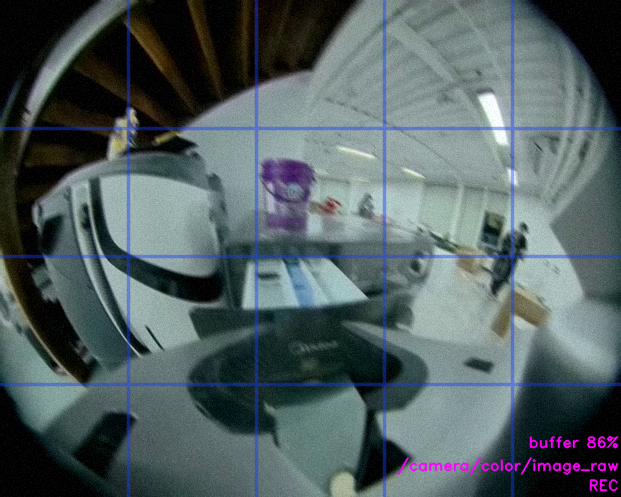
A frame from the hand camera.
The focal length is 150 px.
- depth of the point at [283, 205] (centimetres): 40.4
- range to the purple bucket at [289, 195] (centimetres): 39.3
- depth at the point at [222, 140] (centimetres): 117.2
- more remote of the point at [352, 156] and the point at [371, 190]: point at [371, 190]
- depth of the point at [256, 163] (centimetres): 140.0
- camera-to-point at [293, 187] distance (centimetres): 38.6
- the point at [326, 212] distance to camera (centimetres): 89.7
